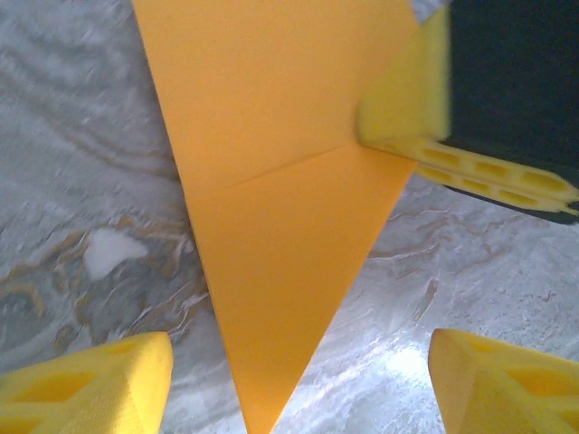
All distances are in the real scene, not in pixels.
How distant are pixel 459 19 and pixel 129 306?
5.54 inches

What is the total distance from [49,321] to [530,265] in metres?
0.245

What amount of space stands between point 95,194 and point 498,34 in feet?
0.461

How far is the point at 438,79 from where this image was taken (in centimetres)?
8.4

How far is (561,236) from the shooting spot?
0.225 m

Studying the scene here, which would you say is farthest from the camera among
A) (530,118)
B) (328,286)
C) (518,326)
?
(518,326)

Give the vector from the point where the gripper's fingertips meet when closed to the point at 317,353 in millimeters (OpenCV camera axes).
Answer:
(9, 25, 65)

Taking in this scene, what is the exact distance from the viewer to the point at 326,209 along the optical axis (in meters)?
0.120

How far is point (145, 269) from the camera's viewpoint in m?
0.139

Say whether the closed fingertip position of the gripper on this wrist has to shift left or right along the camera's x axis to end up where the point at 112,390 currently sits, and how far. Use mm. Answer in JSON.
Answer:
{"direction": "left", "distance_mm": 35}

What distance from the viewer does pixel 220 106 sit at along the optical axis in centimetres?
13.5

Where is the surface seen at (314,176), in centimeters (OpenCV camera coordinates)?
(0.7, -1.4, 12.2)

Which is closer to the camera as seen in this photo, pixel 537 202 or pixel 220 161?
pixel 537 202

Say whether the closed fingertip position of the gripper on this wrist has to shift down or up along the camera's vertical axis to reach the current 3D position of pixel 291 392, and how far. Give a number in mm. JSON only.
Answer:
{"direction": "down", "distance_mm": 27}

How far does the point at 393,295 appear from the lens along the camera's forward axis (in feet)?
0.576

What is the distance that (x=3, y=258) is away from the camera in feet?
0.408

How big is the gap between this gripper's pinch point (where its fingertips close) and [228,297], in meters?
0.041

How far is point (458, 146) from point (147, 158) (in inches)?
4.64

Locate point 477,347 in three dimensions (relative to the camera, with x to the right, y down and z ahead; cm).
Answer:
(4.1, 2.9, 7.8)

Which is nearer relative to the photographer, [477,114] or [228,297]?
[477,114]

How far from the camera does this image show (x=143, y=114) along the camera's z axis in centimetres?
14.9

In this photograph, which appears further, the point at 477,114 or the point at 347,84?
the point at 347,84

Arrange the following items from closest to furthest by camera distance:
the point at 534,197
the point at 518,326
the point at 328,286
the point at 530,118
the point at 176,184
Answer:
the point at 530,118 < the point at 534,197 < the point at 328,286 < the point at 176,184 < the point at 518,326

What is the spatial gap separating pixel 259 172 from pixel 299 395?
97 millimetres

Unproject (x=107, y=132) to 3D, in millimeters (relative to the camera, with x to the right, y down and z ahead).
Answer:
(-76, -34, 143)

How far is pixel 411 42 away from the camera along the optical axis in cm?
9.3
